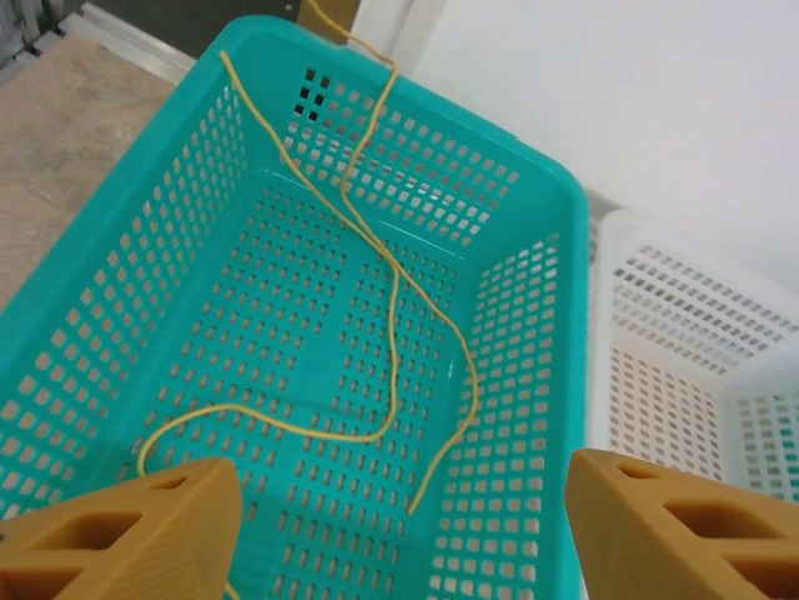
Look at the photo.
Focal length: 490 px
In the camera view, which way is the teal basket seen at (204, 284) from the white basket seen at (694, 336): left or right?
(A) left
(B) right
(A)
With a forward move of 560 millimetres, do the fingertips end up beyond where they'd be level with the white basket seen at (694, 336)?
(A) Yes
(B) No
(A)
